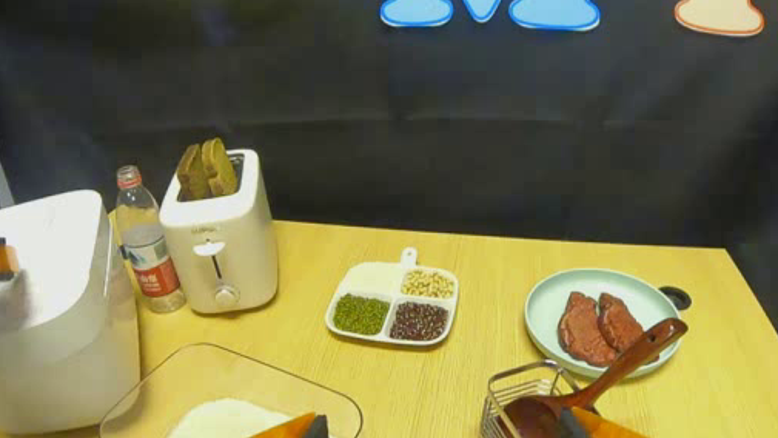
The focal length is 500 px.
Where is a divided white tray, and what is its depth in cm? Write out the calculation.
Location: (372, 281)
Opposite edges: (338, 287), (456, 303)
Size in pixels = √((456 − 338)² + (303 − 287)²) = 119 px
Real size ≈ 15.7 cm
Distance = focal length × real size ÷ size in pixels = 500 × 15.7 ÷ 119 = 66.0 cm
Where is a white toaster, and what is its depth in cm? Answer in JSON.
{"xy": [214, 227], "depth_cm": 53.5}
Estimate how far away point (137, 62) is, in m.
0.721
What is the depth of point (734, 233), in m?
0.840
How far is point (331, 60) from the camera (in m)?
0.743
